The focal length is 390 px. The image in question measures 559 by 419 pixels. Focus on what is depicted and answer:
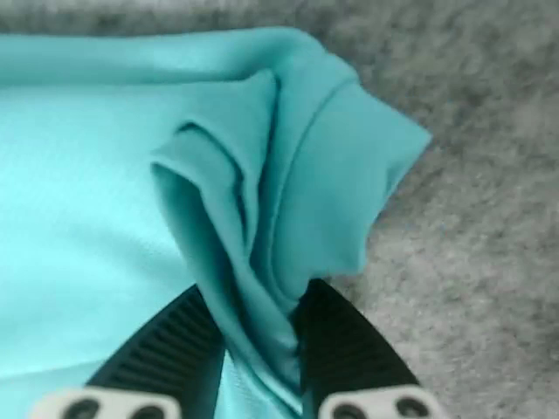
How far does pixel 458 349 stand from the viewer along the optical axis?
0.154 m

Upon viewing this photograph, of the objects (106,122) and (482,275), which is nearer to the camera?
(106,122)

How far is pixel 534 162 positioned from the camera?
10.6cm

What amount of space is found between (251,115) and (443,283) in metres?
0.087

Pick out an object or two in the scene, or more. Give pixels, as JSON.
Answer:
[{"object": "pinched ridge", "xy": [263, 263]}]

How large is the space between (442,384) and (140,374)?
13.4cm

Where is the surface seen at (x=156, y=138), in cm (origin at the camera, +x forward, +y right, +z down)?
(9.4, -3.1, -1.7)

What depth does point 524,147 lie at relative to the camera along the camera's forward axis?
10.4cm

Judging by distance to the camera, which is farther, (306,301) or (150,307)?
(150,307)

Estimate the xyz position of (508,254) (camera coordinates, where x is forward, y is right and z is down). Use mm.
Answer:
(125, 70, 14)

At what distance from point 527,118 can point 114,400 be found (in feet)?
0.365

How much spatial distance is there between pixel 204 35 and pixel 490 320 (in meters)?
0.134

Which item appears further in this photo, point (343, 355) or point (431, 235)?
point (431, 235)

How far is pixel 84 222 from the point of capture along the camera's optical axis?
11.1cm

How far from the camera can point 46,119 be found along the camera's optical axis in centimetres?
9.3

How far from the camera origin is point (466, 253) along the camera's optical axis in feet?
0.410

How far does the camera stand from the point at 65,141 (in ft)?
0.317

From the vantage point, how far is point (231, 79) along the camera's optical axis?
0.089 metres
